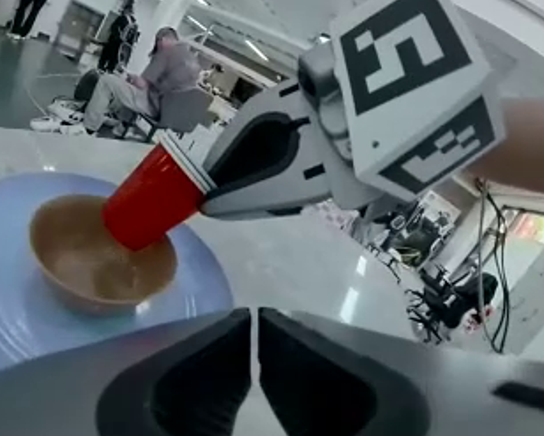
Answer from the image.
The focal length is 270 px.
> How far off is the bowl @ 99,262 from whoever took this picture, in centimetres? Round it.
Approx. 21cm
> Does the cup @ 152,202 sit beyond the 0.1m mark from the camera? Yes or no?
Yes
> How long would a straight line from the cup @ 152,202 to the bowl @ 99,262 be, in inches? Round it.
Approx. 4in
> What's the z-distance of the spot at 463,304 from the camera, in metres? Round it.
Approx. 3.21m
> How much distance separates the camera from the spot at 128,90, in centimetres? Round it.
Approx. 169cm
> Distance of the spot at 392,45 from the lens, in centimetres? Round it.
Approx. 10cm
